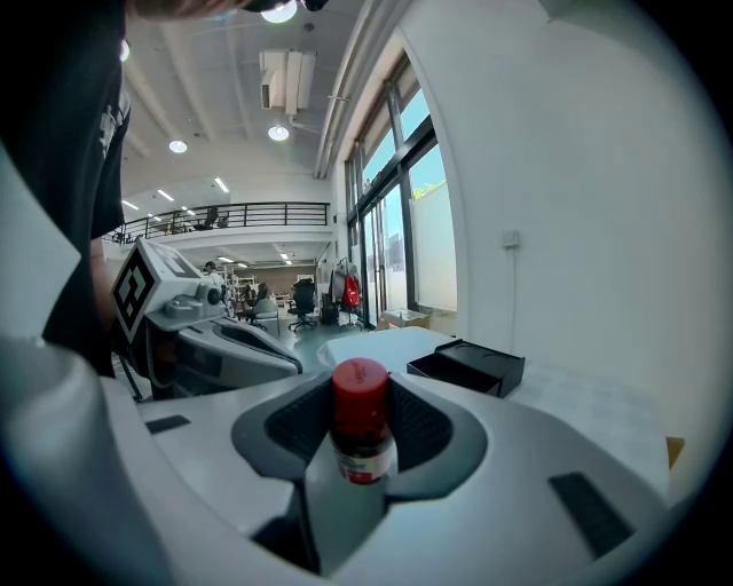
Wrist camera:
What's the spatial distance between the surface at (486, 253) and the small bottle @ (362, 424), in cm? approx 109.4 cm
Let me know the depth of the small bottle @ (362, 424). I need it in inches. Roughly 3.1 in from the viewpoint.
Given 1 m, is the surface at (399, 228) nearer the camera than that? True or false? false
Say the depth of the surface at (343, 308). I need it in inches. The surface at (343, 308) sits about 137.8 in away.
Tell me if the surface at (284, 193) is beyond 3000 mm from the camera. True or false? true
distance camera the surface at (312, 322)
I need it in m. Depth: 4.134 m.
